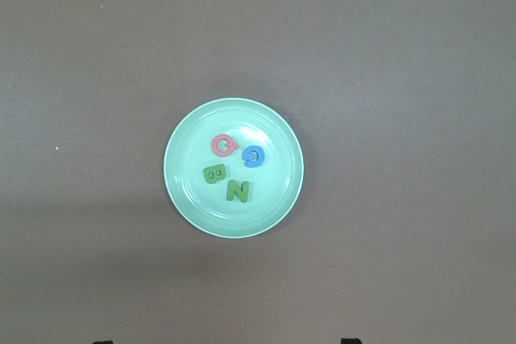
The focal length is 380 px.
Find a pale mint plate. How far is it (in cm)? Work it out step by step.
Pixel: (234, 156)
Edge pixels: (163, 168), (303, 168)
Apparent size = 303 - 163 = 140 px
Real size ≈ 19.8 cm
Distance from the camera = focal length * real size / apparent size = 380 * 19.8 / 140 = 53.7 cm
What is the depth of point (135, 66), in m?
0.55
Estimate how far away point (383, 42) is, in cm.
53.1
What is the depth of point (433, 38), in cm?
52.8
